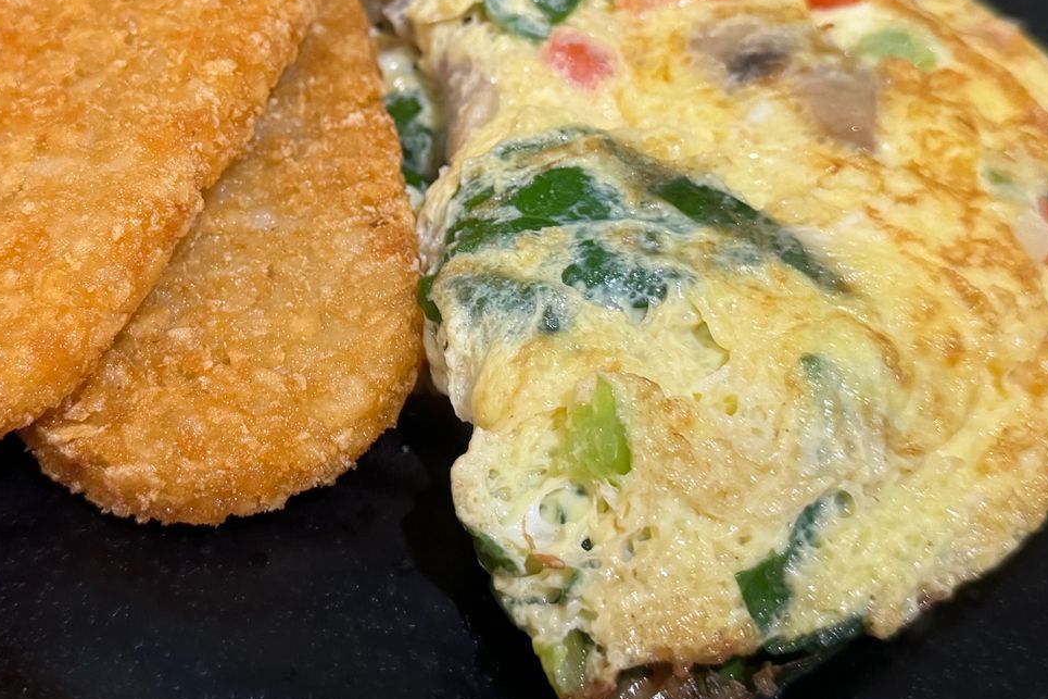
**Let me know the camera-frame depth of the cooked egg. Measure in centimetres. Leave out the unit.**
31.5

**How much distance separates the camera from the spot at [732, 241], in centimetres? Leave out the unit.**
32.0

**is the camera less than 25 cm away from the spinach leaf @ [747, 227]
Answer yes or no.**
No

